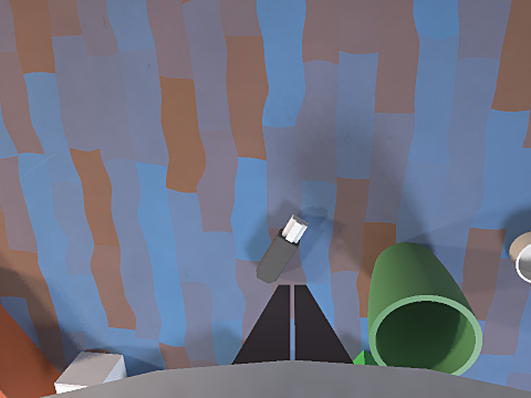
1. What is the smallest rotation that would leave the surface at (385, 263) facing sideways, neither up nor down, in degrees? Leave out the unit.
8
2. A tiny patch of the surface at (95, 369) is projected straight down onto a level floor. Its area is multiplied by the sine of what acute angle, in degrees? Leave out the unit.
0
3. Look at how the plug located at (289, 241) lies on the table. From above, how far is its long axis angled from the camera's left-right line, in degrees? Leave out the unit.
62
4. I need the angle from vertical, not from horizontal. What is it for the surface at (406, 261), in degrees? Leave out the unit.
6
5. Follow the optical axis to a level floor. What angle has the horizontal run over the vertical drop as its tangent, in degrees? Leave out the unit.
24
